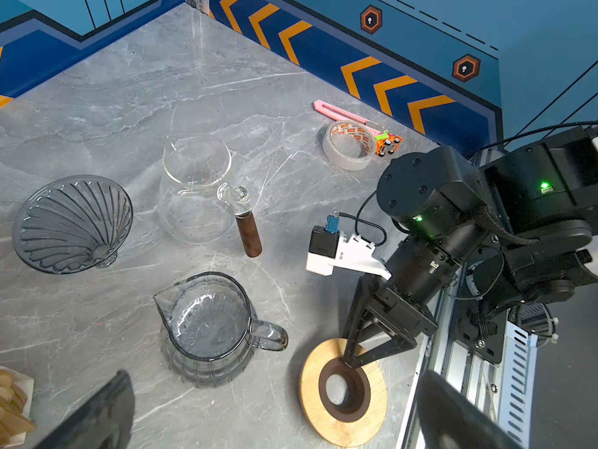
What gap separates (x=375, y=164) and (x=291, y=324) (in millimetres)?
316

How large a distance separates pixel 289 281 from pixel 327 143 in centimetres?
24.1

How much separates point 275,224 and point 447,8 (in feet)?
1.498

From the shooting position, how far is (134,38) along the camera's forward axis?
558 millimetres

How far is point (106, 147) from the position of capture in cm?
43.1

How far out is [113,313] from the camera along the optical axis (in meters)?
0.333

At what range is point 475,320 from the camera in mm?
437

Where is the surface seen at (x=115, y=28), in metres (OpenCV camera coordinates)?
(-0.371, -0.369, 0.559)

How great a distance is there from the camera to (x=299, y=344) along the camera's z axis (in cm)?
37.0

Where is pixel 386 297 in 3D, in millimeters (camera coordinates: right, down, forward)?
(84, 67, 297)

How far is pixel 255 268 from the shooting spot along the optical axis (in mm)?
400

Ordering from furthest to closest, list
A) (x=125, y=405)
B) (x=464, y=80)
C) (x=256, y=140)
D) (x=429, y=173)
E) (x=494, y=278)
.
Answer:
(x=464, y=80), (x=256, y=140), (x=494, y=278), (x=429, y=173), (x=125, y=405)

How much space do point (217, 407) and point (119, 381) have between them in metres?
0.276

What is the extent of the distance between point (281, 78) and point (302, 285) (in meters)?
0.411

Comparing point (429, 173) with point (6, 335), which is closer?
point (429, 173)

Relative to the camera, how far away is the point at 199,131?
0.487 meters

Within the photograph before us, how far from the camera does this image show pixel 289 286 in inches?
15.79

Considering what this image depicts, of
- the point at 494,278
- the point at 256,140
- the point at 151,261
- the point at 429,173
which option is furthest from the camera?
the point at 256,140

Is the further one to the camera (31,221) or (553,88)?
(553,88)

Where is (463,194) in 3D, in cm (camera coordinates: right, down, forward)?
(13.0, -2.3, 24.6)

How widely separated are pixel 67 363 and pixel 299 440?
10.35 inches

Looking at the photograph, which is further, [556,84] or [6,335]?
[556,84]

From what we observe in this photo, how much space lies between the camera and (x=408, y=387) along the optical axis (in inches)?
14.96
